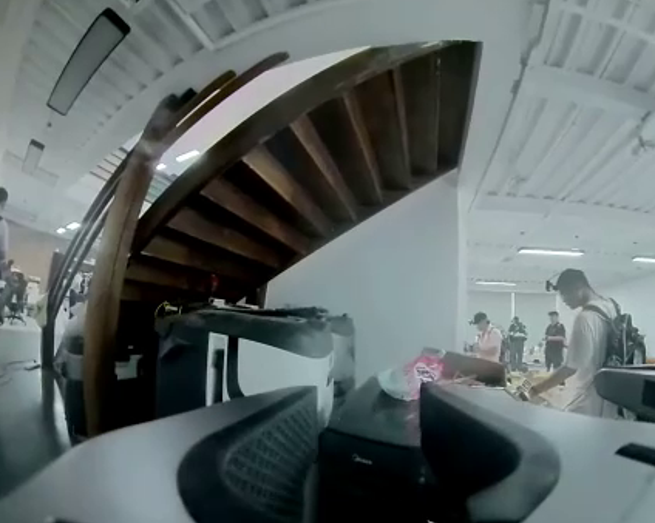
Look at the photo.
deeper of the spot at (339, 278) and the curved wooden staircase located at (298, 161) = The spot at (339, 278)
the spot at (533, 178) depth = 202 centimetres
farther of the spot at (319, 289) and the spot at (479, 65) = The spot at (319, 289)
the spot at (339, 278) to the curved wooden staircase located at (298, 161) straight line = 120 centimetres
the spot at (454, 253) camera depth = 200 centimetres
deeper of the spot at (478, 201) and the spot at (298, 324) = The spot at (478, 201)
